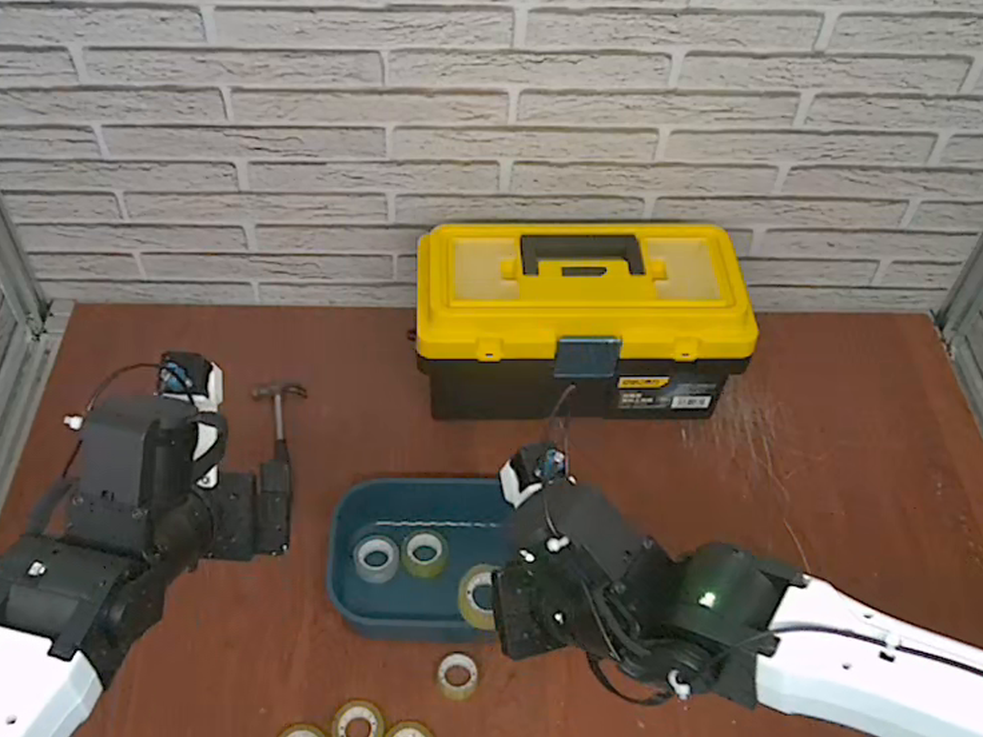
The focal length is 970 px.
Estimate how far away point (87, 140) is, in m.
1.08
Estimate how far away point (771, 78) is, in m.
1.02
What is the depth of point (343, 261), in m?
1.21
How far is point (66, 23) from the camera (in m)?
0.97
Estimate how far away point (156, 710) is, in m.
0.91
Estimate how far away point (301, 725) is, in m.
0.89
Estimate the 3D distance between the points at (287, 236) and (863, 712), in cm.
87.5
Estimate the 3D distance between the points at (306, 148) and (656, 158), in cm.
39.8
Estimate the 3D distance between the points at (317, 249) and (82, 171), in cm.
28.4
